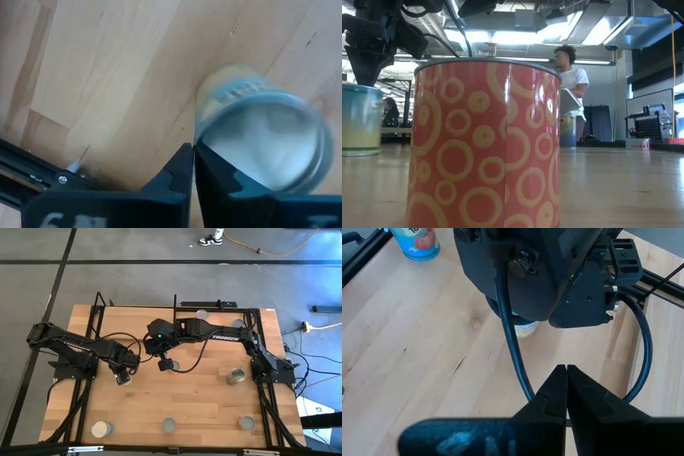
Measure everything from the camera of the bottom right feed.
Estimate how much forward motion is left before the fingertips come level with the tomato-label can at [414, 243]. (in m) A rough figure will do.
0.29 m

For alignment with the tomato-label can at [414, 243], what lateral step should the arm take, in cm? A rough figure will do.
left by 23 cm

